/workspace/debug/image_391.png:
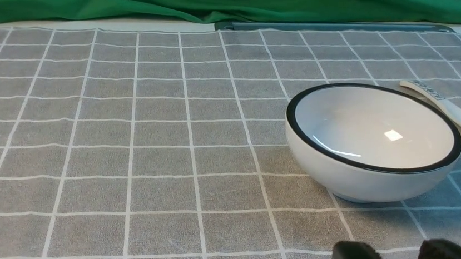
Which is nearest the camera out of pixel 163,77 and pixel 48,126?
Pixel 48,126
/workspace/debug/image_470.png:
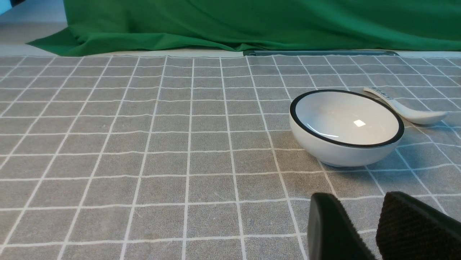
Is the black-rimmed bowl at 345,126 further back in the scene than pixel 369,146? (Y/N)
Y
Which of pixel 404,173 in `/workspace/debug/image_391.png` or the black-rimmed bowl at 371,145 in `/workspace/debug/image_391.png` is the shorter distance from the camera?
Pixel 404,173 in `/workspace/debug/image_391.png`
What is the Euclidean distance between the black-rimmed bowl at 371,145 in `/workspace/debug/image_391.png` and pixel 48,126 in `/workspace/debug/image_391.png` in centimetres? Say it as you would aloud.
Twenty-six centimetres
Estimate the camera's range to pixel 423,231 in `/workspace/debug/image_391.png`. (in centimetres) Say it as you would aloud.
Thirty-four centimetres
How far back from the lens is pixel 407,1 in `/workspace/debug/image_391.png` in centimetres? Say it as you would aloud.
Sixty-four centimetres
